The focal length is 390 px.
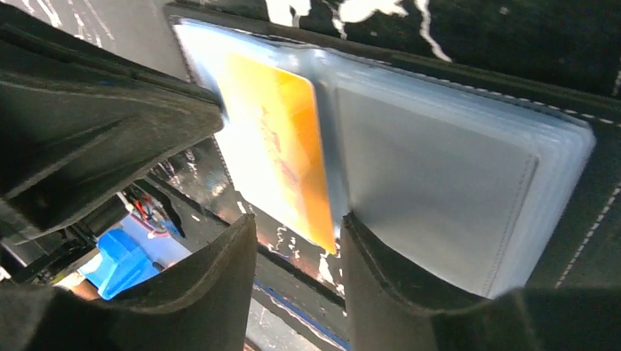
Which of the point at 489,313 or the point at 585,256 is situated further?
the point at 585,256

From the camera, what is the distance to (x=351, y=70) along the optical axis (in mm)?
103

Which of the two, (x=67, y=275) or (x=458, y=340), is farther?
(x=67, y=275)

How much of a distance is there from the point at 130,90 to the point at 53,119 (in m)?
0.025

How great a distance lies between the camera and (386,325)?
67mm

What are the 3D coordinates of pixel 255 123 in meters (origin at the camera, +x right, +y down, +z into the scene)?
(-0.021, -0.020, 0.149)

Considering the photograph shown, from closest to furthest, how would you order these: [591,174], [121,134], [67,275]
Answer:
[591,174] < [121,134] < [67,275]

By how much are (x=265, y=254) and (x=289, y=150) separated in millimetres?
172

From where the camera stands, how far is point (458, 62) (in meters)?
0.091

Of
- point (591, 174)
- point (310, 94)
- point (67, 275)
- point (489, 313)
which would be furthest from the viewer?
point (67, 275)

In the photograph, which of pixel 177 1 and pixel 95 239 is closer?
pixel 177 1

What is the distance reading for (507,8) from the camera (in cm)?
7.6

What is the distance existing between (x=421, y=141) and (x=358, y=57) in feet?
0.093

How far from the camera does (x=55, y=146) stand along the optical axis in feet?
0.416

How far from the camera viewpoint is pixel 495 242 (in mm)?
105

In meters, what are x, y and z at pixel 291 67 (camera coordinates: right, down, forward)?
(-0.006, -0.033, 0.115)

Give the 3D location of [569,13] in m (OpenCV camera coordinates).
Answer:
(0.048, -0.030, 0.071)

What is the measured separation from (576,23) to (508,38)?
1.2cm

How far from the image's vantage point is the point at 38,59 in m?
0.110

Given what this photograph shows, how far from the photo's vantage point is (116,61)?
0.134 metres

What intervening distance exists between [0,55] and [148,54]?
0.093 m

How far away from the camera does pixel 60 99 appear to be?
0.117m

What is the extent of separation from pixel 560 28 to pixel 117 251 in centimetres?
83.9
